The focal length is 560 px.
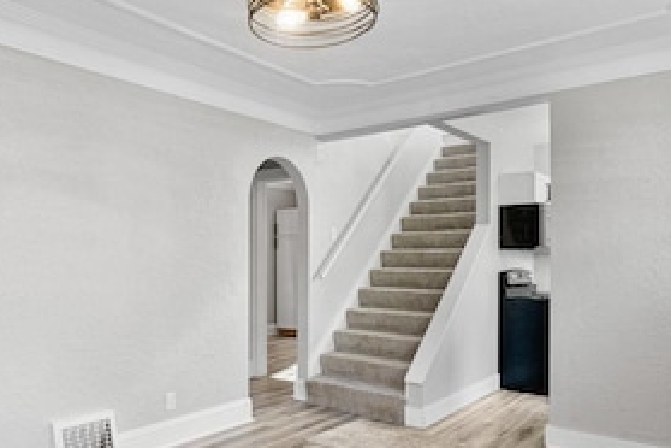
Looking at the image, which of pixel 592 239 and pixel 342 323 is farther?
pixel 342 323

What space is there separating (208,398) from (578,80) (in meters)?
3.36

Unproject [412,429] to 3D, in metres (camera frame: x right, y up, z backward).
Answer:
(0.53, -1.59, -4.33)

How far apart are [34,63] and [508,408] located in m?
4.56

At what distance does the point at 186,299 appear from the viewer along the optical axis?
3.84 metres

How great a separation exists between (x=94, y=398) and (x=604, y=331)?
3.31 meters

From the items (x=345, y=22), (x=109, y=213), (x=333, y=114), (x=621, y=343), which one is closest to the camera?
(x=345, y=22)

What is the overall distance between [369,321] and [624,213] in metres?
2.39

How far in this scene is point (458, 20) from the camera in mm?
3392

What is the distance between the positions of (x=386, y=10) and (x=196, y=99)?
4.88ft

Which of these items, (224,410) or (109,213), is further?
(224,410)

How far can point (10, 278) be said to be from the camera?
2754 millimetres

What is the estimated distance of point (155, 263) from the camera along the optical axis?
3606mm

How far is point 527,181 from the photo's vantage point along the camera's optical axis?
6108mm

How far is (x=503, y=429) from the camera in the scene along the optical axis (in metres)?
4.43

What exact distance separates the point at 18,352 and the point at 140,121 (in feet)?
5.40

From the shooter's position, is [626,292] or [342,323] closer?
[626,292]

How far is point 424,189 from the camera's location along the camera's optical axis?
7.18m

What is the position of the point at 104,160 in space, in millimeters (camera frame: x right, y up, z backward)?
(-1464, 393, -3295)

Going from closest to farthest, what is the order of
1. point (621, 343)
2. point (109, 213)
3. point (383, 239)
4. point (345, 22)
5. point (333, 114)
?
point (345, 22)
point (109, 213)
point (621, 343)
point (333, 114)
point (383, 239)

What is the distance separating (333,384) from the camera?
190 inches

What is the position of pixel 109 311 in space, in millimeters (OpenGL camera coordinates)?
(-1454, -559, -3282)

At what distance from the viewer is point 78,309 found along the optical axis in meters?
3.09
